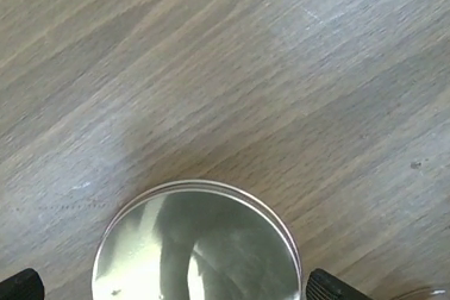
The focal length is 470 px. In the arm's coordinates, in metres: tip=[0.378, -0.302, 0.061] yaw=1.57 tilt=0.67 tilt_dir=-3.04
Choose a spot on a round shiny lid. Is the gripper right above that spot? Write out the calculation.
Round shiny lid: pixel (197, 273)
Going straight down, the gripper lands at: (181, 253)
Error right in the image ≈ 0.006 m
Error up in the image ≈ -0.008 m
Image right, in the arm's axes = (cos(yaw), sin(yaw)) = (cos(1.57), sin(1.57)) = (0.001, 1.000)
Image up, in the arm's axes = (-sin(yaw), cos(yaw)) = (-1.000, 0.001)
Move = error right × image right + error up × image up = 0.006 × (0.001, 1.000) + (-0.008) × (-1.000, 0.001) = (0.008, 0.006) m
Target = tip + move = (0.378, -0.302) + (0.008, 0.006) = (0.386, -0.296) m
Distance to move = √(0.008² + 0.006²) = 0.010 m
Lined up (within 0.02 m)? 0.010 < 0.02, so yes
